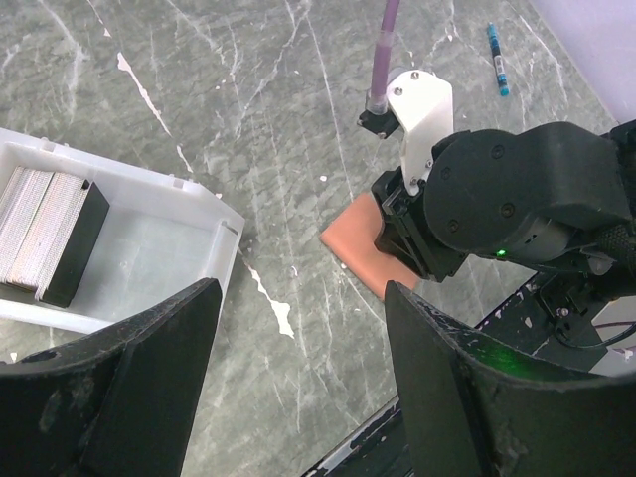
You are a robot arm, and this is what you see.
Looking at the gripper, is the white box at column 224, row 224 off to its left or its right? Reply in plain English. The white box at column 224, row 224? left.
Approach-axis distance from fingertips to the white box at column 224, row 224, please. Answer in cm. Reply in plain English. 13.8 centimeters from the fingertips.
